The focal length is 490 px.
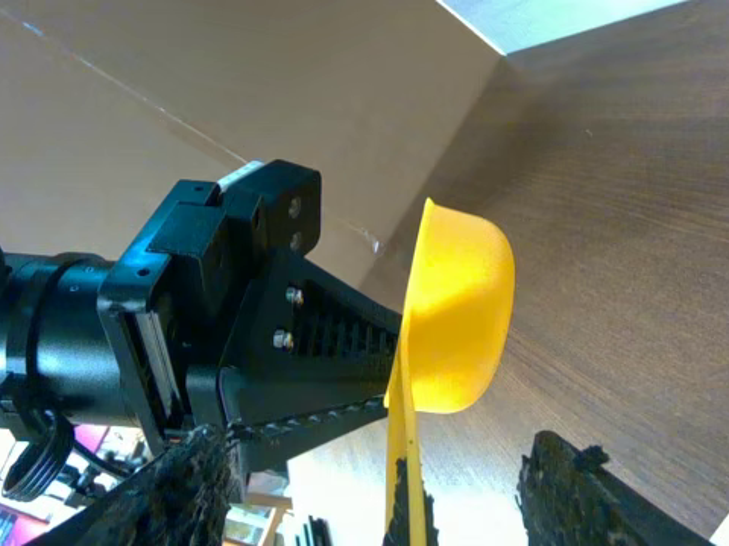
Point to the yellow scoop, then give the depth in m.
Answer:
(460, 325), 0.134 m

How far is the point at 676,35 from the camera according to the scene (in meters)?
0.492

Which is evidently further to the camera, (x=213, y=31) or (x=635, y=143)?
(x=213, y=31)

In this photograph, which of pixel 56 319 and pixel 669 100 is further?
pixel 669 100

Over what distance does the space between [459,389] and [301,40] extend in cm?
78.0

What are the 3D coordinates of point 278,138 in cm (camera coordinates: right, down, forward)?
(-14.2, -22.5, 83.0)

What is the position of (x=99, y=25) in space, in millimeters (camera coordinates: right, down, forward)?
(-390, -366, 734)

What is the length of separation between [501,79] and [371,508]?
69.0 centimetres

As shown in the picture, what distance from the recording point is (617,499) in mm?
65

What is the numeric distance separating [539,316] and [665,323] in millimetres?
130

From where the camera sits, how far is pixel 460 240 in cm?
13.8

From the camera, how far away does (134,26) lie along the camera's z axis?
0.743m

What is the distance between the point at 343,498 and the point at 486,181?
0.464m

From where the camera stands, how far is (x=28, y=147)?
29.80 inches

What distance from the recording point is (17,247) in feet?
2.609

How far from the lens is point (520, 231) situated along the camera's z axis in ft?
1.854

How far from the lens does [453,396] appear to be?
0.143 metres

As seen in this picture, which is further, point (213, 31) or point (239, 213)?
point (213, 31)
